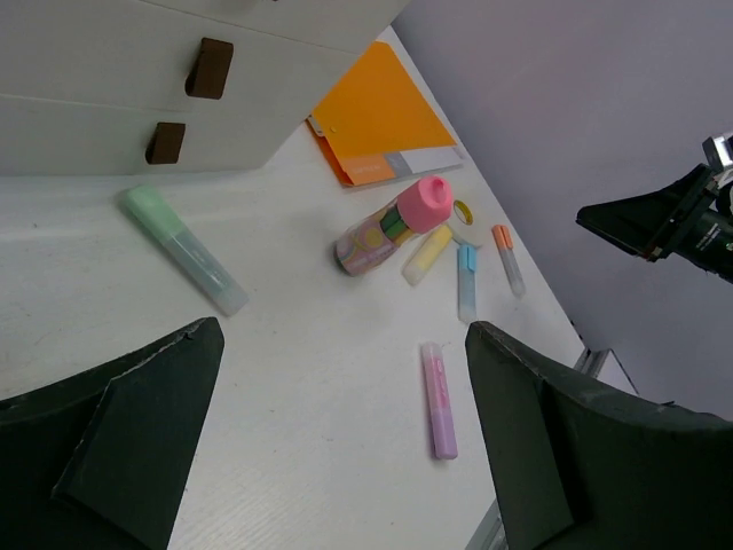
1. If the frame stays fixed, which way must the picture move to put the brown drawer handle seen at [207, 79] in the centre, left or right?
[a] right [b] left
[a] right
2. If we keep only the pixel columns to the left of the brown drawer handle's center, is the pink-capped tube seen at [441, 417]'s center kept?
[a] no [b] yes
[a] no
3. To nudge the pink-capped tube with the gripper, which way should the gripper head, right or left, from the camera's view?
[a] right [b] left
[a] right
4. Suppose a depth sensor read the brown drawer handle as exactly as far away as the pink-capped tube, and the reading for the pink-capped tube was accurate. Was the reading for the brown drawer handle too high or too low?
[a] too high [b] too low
[a] too high
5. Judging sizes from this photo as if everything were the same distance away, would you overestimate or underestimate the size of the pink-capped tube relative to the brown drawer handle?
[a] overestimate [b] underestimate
[b] underestimate
